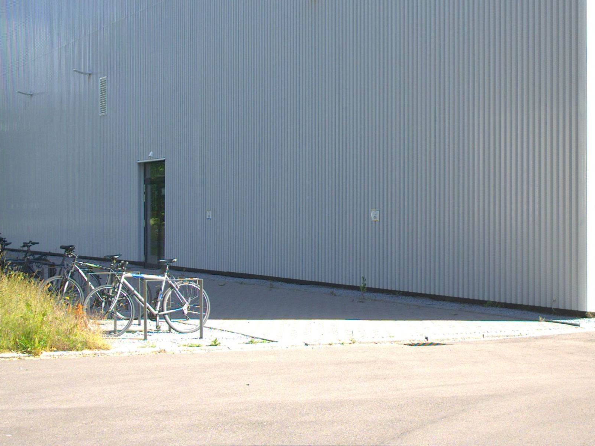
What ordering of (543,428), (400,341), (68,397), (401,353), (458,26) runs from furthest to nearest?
(458,26)
(400,341)
(401,353)
(68,397)
(543,428)

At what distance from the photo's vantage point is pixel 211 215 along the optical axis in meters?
31.8

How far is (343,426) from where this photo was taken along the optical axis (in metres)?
8.99

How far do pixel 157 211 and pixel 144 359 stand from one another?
2266 centimetres

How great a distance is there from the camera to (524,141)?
1973 cm

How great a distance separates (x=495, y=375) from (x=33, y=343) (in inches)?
205

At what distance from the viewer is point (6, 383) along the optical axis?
1148cm

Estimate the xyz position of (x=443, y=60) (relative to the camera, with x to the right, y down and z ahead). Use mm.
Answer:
(2511, -2765, 21847)

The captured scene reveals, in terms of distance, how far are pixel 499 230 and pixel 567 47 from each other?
3238mm

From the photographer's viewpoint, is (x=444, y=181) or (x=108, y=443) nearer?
(x=108, y=443)

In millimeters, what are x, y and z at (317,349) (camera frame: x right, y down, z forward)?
(244, 1505, 15239)

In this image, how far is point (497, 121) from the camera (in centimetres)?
2041

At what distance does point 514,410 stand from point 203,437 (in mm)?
2596

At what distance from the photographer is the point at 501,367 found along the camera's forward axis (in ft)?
43.0

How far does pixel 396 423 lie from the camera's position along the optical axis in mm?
9126

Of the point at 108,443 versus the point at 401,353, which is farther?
the point at 401,353

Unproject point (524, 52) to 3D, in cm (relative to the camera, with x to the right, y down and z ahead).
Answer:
(350, -262, 1969)

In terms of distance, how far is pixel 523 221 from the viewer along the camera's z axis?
779 inches

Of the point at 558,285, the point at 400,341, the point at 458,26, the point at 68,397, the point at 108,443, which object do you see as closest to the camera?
the point at 108,443

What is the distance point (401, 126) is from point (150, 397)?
13.5 m

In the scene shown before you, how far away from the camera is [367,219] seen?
2437 centimetres

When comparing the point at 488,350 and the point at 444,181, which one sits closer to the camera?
the point at 488,350

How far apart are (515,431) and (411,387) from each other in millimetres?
2344
